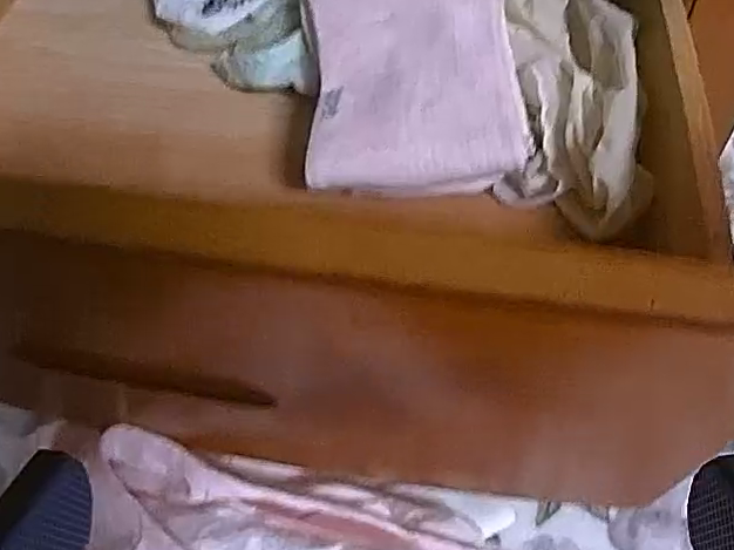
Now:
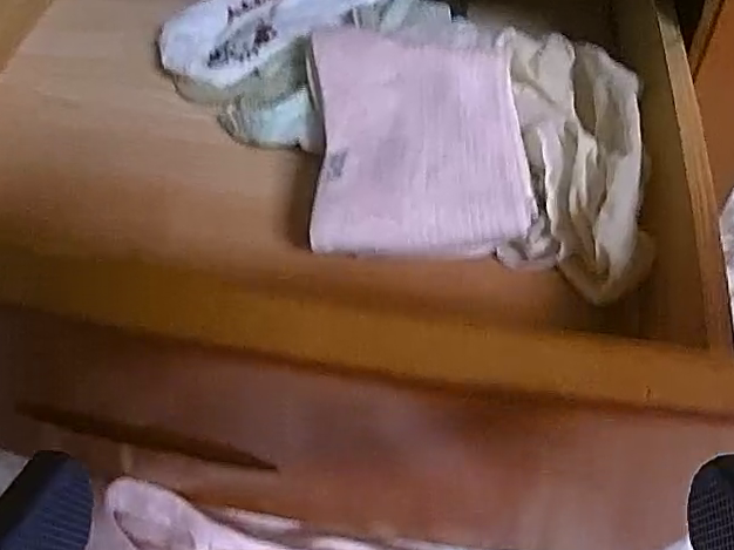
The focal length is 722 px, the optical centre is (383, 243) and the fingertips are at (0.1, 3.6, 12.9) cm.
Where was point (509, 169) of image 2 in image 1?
[505, 104]
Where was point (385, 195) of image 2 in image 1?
[380, 127]
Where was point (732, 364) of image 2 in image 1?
out of view
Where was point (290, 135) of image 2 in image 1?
[284, 77]
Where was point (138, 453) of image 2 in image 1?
[134, 395]
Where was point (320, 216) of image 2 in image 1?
[315, 153]
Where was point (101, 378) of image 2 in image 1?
[96, 309]
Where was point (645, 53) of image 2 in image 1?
out of view
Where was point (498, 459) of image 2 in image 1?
[500, 388]
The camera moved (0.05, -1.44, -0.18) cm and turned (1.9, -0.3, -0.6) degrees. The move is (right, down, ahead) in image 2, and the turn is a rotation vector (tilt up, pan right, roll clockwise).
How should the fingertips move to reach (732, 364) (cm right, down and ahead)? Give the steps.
In image 1: out of view, so can't triangulate
Depth ~ 15.6 cm
Right of the camera ~ 8.3 cm
Down from the camera ~ 2.9 cm
Offset = (right, down, depth) - fingertips = (8.3, 2.9, 15.6) - (0.1, 3.6, 12.9) = (8.2, -0.7, 2.7) cm
If I closed now, would that point be between the fingertips? no
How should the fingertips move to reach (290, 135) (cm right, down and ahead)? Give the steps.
In image 1: (284, 77)
Lens distortion: small
Corrected for the turn = (284, 77) rotated by (-1.9, 0.3, 0.6) degrees = (290, 101)
Disparity in y = 101 - 135 = -34 px
Pixels from centre = 101 - 243 = -142 px
Depth = (focal length * move down - pixels from centre * move ahead) / disparity = (722 * (-1.44) - (-142) * (-0.18)) / (-34) = (-1039.68 - 25.56) / (-34) = -1065.24 / (-34) = 31.3 cm
Right of the camera = (x - centre x) * depth / focal length = (290 - 383) * 31.3 / 722 = -4.0 cm
Down from the camera = (y - centre y) * depth / focal length = (135 - 243) * 31.3 / 722 = -4.7 cm
Offset = (right, down, depth) - fingertips = (-4.0, -4.7, 31.3) - (0.1, 3.6, 12.9) = (-4.1, -8.3, 18.4) cm
If I closed now, would that point be between the fingertips? no
